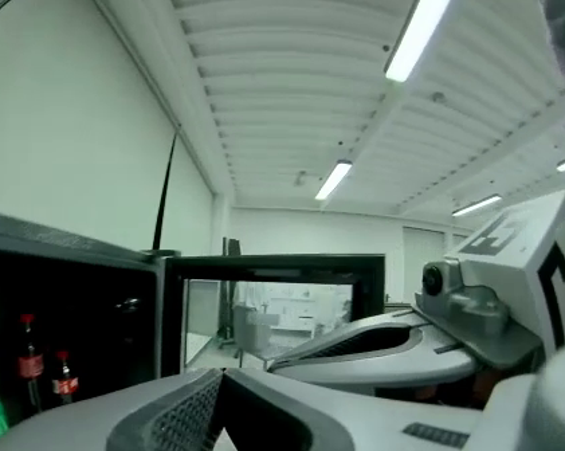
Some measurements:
<question>What depth would a depth sensor at the camera report for pixel (180, 101)?</question>
<answer>about 1.68 m</answer>
<question>what is distance of pixel (236, 129) to the camera</question>
<answer>about 2.59 m</answer>
<question>Which object has the greater depth, pixel (354, 271) or pixel (124, 98)?</question>
<answer>pixel (124, 98)</answer>
